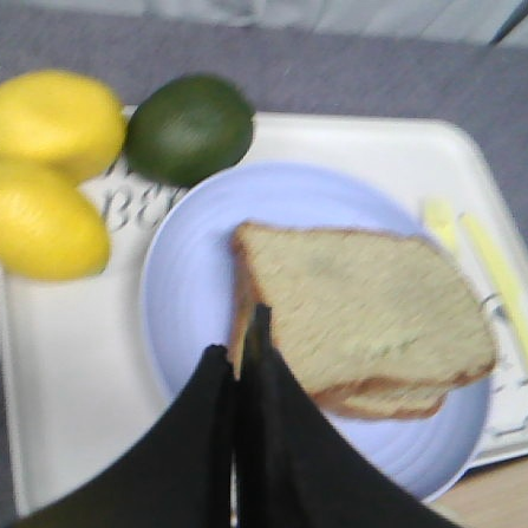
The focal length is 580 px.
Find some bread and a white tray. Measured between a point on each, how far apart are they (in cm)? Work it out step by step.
Bread: at (382, 330), depth ≈ 30.7 cm
White tray: at (83, 395), depth ≈ 30.5 cm
Difference in the image plane ≈ 16.1 cm
Depth difference = 30.7 − 30.5 = 0.2 cm
Total distance = √(difference in the image plane² + depth difference²) = √(16.1² + 0.2²) = 16.1 cm
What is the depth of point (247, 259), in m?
0.320
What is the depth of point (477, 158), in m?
0.478
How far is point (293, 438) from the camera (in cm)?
8.0
